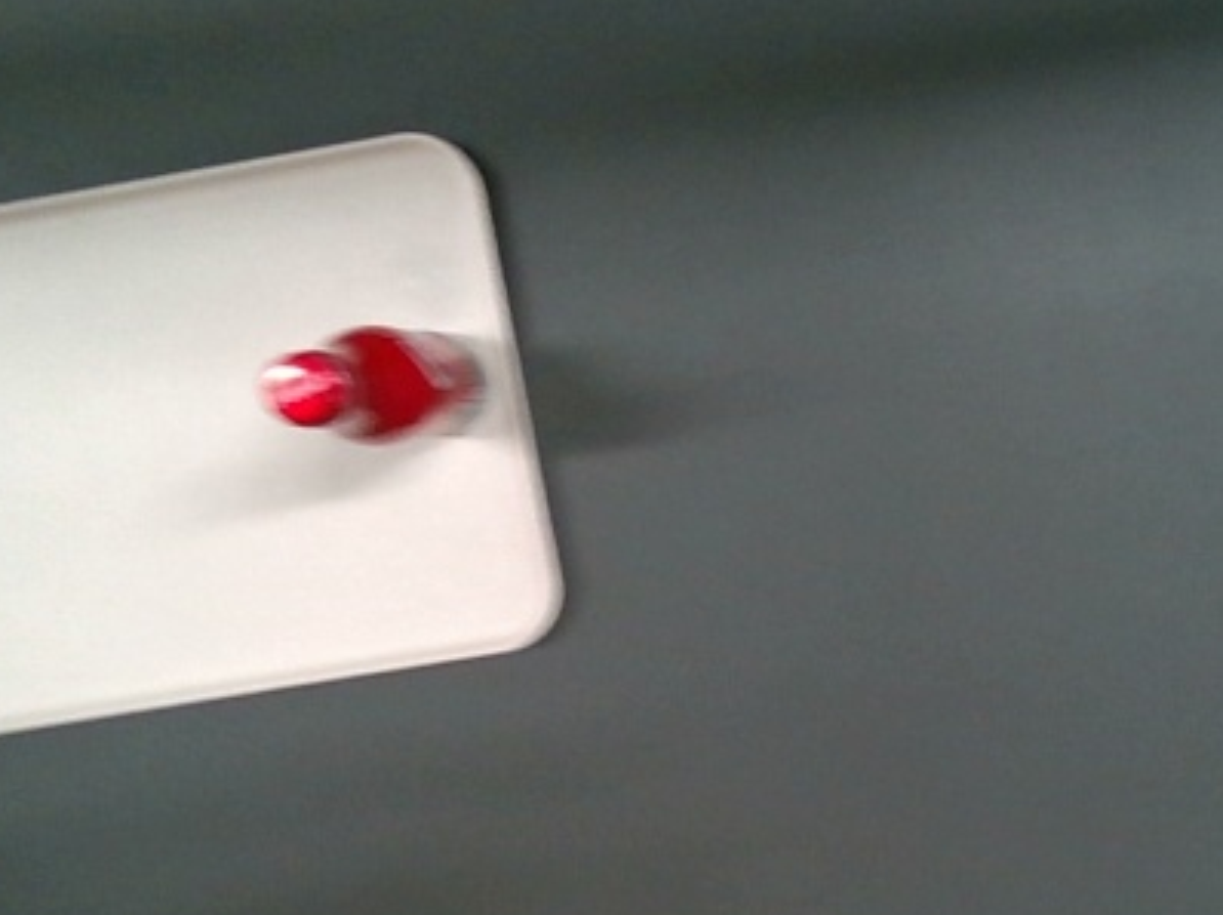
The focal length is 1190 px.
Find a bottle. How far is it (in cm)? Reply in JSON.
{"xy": [376, 388], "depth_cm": 47.4}
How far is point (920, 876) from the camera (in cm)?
65.6
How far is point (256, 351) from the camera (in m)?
0.609
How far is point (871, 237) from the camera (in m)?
0.602
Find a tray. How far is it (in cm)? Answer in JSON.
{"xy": [72, 471], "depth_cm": 61.9}
